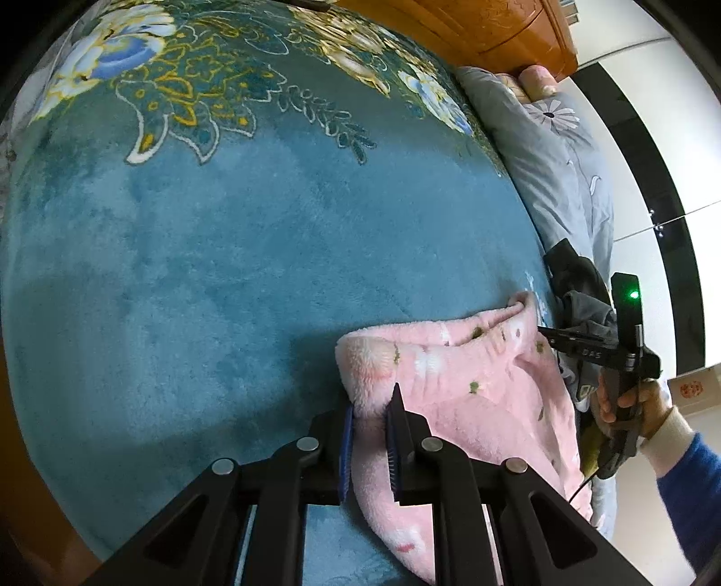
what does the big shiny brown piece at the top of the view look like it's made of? It looks like varnished wood.
how far the blue floral blanket at pixel <225, 271> from the pink fleece garment at pixel <473, 388>
I need it in meters. Round it. 0.17
From the camera, how far is the blue floral blanket at pixel <225, 271>? I need it in meters. Round it. 0.12
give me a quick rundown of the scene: A fuzzy pink garment with small printed spots is being held by black grippers over a bed with a blue floral cover. A person's hand holds the second gripper device on the right, next to some dark clothes and a pale grey-blue pillow. There's a shiny brown headboard-like piece at the top.
How far off is the pink fleece garment at pixel <473, 388> from whoever took this picture? I need it in meters. Round it. 0.18
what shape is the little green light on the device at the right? It's a small round dot.
